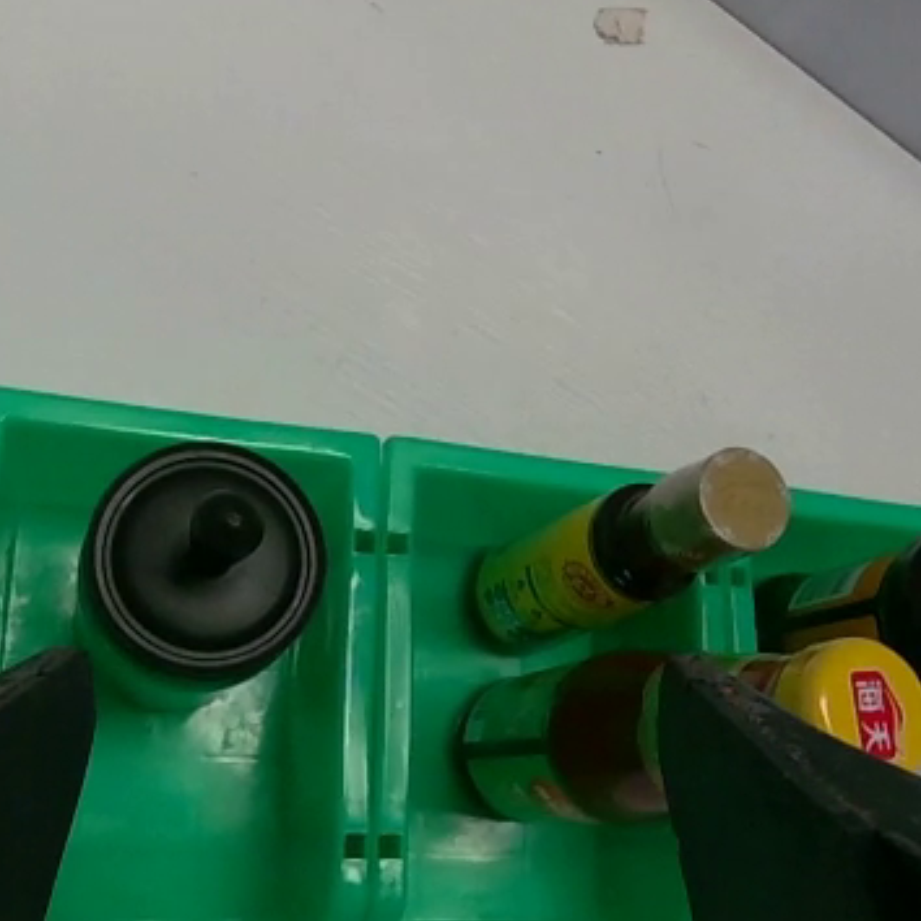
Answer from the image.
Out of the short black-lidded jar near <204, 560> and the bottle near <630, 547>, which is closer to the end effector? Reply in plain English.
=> The short black-lidded jar is nearer.
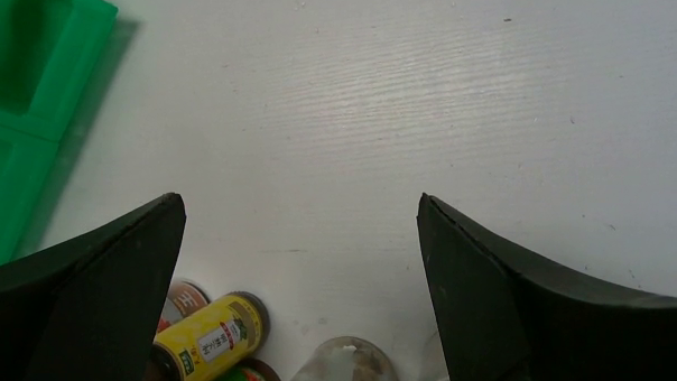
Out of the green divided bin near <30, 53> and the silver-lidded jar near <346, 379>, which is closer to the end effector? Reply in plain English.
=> The silver-lidded jar is nearer.
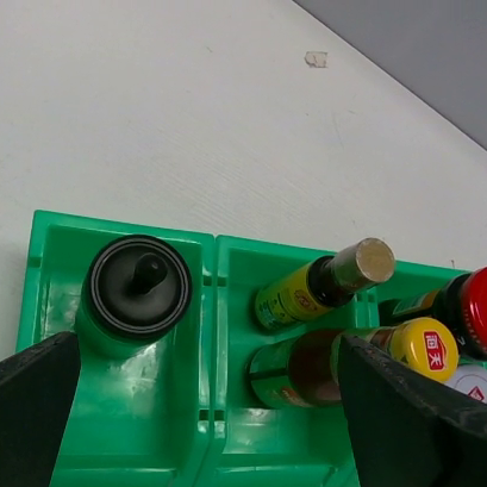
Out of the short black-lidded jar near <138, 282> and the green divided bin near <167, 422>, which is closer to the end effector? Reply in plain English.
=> The short black-lidded jar is nearer.
